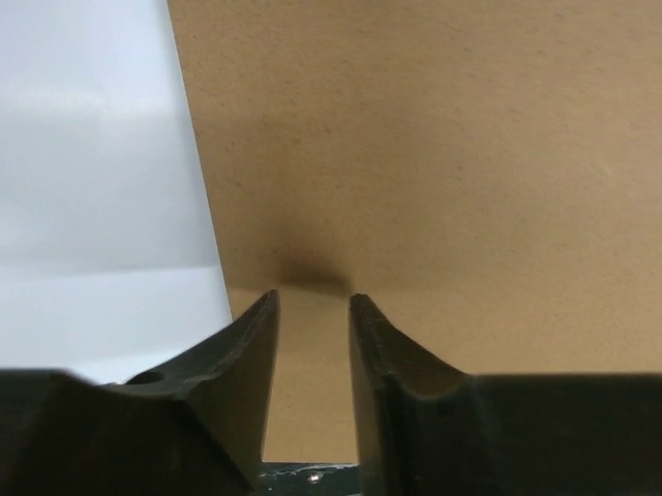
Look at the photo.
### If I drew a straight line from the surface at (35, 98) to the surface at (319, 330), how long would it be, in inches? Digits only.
4.9

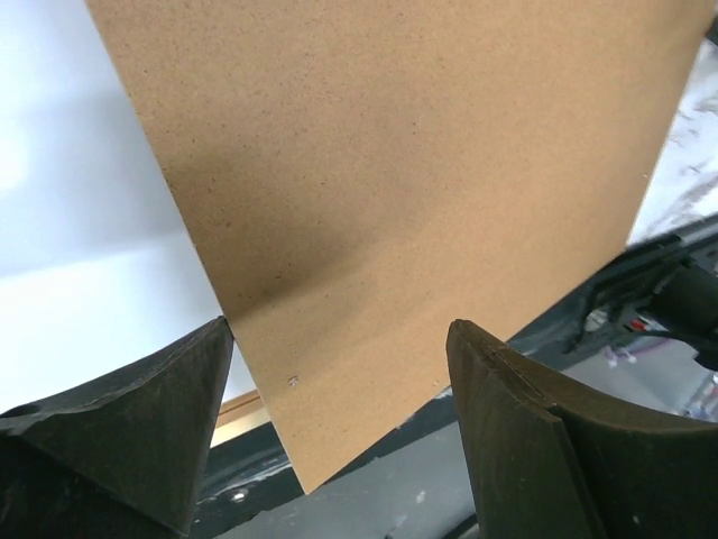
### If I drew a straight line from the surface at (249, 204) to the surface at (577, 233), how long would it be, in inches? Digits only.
8.9

